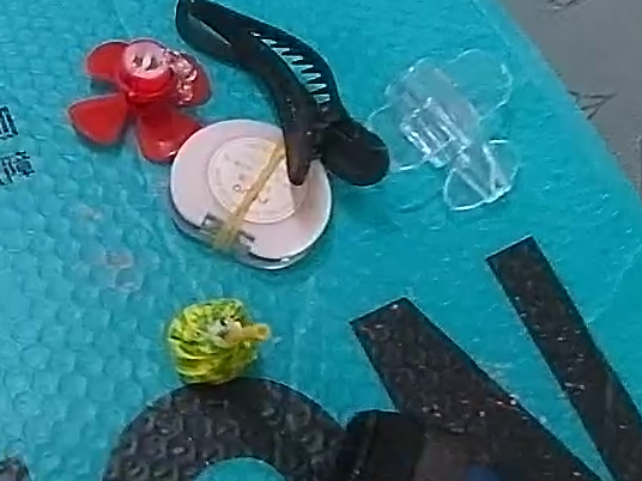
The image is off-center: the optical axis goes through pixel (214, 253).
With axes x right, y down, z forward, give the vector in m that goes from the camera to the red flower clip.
[-0.025, -0.058, 0.248]
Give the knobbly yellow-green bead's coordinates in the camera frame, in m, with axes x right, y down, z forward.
[0.000, 0.021, 0.206]
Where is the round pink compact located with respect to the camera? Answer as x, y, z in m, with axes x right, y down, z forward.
[0.012, -0.023, 0.240]
